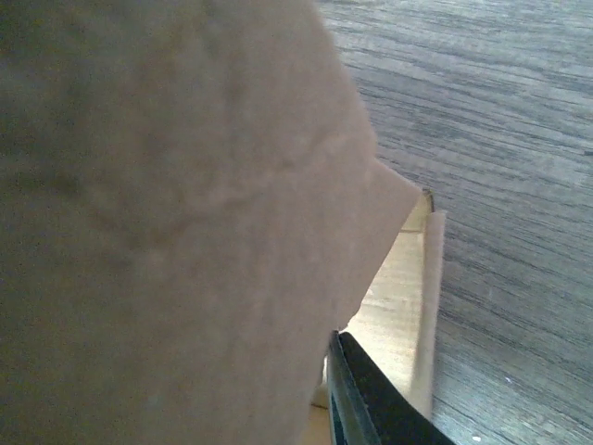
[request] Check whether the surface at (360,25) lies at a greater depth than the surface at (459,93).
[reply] Yes
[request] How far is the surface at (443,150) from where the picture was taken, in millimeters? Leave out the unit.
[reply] 176
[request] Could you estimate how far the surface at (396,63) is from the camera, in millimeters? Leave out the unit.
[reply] 193
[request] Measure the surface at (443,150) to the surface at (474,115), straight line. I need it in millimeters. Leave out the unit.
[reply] 22
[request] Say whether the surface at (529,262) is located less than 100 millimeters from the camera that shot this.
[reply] No
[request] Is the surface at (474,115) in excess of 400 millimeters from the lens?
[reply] No
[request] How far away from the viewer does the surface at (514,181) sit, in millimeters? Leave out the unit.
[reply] 161
